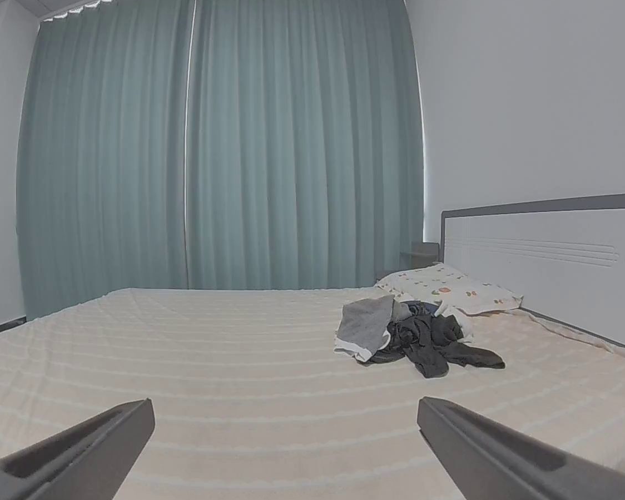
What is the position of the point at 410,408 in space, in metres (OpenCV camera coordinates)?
(0.193, 0.301, 0.500)

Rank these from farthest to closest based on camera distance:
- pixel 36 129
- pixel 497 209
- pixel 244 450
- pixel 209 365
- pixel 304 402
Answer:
1. pixel 36 129
2. pixel 497 209
3. pixel 209 365
4. pixel 304 402
5. pixel 244 450

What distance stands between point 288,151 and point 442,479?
6.355 feet

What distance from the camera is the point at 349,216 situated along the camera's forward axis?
2017 millimetres

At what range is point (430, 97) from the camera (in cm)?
183.8

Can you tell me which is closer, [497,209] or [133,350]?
[133,350]

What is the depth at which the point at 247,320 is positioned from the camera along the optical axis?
1.046 metres

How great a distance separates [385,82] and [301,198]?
42.96 inches

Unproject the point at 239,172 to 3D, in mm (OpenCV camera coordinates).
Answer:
(-497, -541, 1919)

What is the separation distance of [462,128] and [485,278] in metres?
0.852

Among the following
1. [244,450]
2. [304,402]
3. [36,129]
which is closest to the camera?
[244,450]

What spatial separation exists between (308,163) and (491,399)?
1755 millimetres

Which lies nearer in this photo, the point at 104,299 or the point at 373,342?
the point at 373,342

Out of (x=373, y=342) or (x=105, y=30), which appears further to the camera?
(x=105, y=30)

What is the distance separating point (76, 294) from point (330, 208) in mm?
2116

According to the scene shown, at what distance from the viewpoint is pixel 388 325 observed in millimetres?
791

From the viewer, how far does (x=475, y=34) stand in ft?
4.034

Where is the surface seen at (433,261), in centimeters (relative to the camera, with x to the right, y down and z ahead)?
(77.9, 7.0, 179.4)

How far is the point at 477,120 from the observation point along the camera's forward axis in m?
1.359

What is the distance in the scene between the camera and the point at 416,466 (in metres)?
0.348

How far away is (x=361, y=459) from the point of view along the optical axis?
1.218 ft

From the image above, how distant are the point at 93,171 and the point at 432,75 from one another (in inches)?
100.58

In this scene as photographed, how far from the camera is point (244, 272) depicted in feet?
6.469
